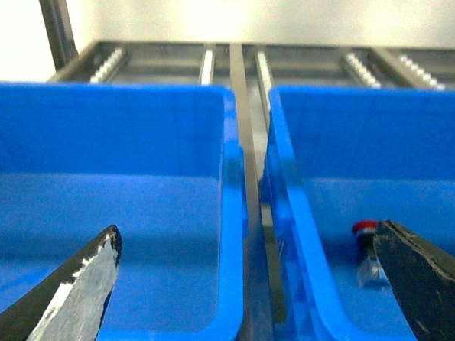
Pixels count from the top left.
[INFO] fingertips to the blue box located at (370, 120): 39 centimeters
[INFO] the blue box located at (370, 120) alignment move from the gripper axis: 19 centimeters right, 9 centimeters down
